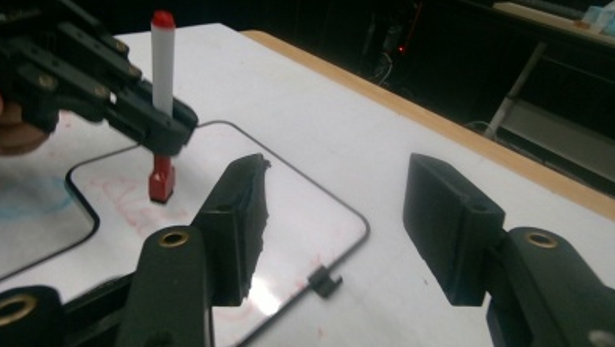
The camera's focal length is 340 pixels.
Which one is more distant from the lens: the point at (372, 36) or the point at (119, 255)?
the point at (372, 36)
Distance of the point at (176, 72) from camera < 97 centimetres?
yes
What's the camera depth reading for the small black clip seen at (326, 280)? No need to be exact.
23 centimetres
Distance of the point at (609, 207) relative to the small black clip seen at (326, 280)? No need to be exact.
38 centimetres
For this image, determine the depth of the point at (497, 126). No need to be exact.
147 centimetres
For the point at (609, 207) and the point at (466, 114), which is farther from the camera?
the point at (466, 114)
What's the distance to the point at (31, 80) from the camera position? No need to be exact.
16 centimetres
